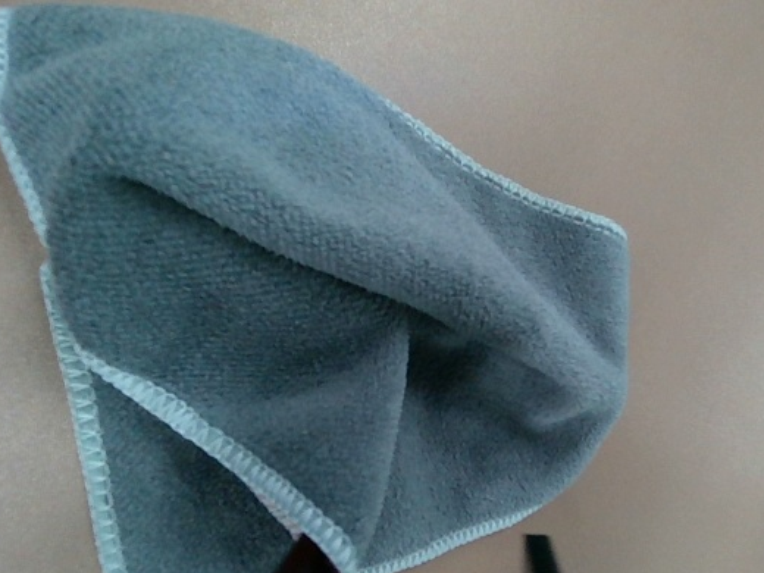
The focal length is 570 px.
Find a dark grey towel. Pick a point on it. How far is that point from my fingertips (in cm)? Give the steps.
Where the fingertips would meet: at (429, 561), depth ≈ 16.4 cm
Dark grey towel: at (318, 322), depth ≈ 14.2 cm
Ahead = object depth - fingertip depth = 14.2 - 16.4 = -2.2 cm
Right of the fingertips ≈ -2.6 cm
Down from the fingertips ≈ -6.8 cm
Straight-line distance = sqrt(ahead^2 + right^2 + down^2) = sqrt((-2.2)^2 + (-2.6)^2 + (-6.8)^2) = 7.6 cm
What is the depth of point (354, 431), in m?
0.14
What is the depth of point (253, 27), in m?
0.16
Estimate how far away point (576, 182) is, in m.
0.22
